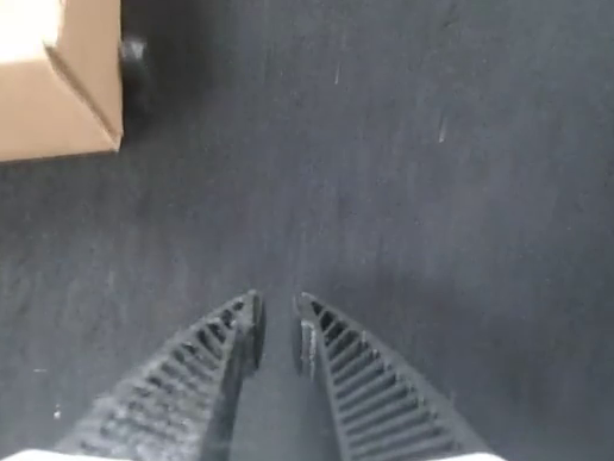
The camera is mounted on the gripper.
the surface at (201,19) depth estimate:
19 cm.
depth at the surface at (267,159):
18 cm.
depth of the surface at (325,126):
18 cm.
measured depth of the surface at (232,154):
18 cm.
